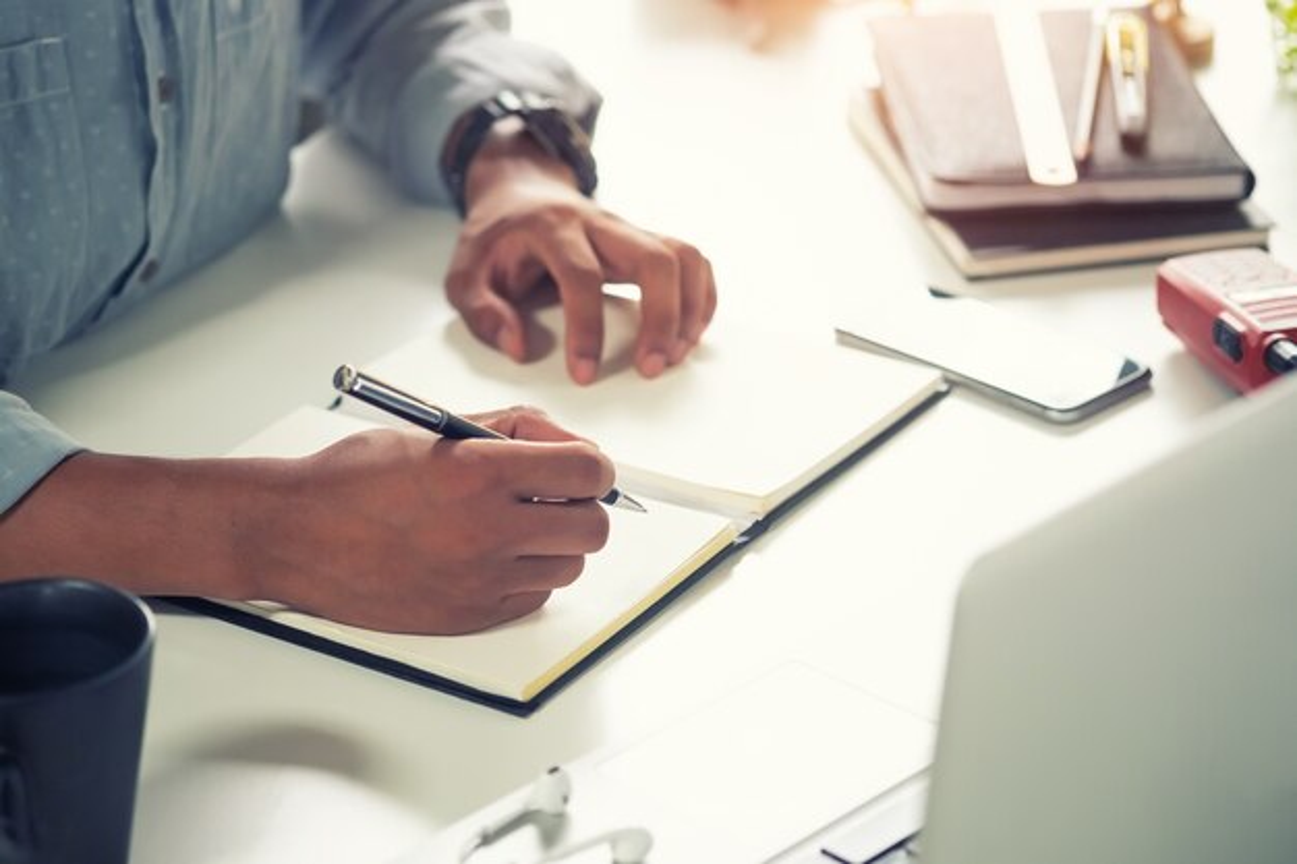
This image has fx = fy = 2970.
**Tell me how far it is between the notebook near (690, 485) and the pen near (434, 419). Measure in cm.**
11.2 cm

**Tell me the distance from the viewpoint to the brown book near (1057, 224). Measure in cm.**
128.8 cm

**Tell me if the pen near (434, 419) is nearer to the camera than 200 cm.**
yep

